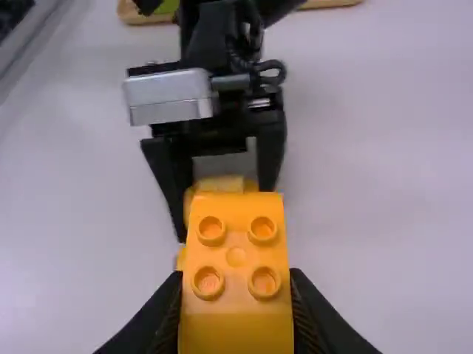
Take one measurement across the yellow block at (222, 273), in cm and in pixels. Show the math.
True size ≈ 3.1 cm
Edges: (184, 273), (288, 273)
Size in the image = 288 − 184 = 104 px
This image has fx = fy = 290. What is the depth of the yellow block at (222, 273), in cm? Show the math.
Distance = focal length × true size ÷ size in the image = 290 × 3.1 ÷ 104 = 8.6 cm
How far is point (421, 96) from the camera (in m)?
0.303
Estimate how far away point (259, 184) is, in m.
0.198
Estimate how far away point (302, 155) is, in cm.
26.9
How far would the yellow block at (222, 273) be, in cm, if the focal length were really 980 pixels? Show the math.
Distance = focal length × true size ÷ size in the image = 980 × 3.1 ÷ 104 = 29.2 cm
